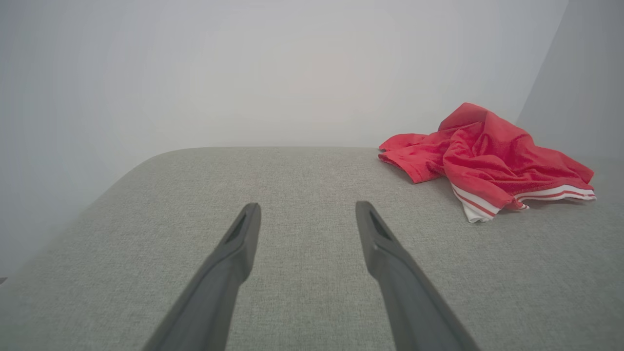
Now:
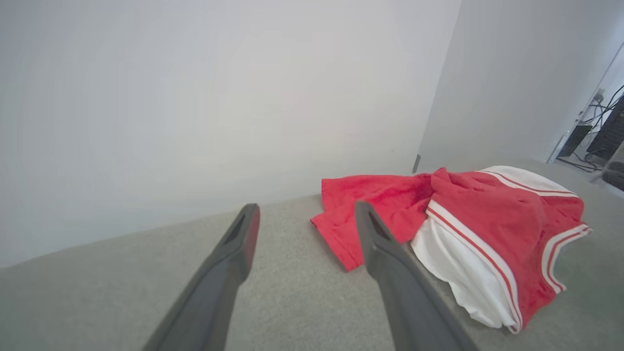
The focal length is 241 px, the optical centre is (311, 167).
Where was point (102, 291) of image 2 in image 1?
[243, 162]
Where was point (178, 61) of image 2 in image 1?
[301, 31]
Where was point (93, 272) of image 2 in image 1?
[237, 155]
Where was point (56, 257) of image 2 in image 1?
[212, 148]
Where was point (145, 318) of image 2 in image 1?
[271, 174]
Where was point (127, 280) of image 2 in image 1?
[258, 160]
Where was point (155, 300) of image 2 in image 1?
[276, 169]
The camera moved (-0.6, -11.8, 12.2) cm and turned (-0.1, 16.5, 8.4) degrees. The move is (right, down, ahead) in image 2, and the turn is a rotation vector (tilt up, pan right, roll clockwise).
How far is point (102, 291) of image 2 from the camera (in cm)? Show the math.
Match in image 1: (243, 162)
Lens distortion: too large to triangulate
Depth by eye ≈ 24.8 cm
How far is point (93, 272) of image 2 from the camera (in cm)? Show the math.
Match in image 1: (237, 155)
Lens distortion: too large to triangulate
Depth by eye ≈ 27.1 cm
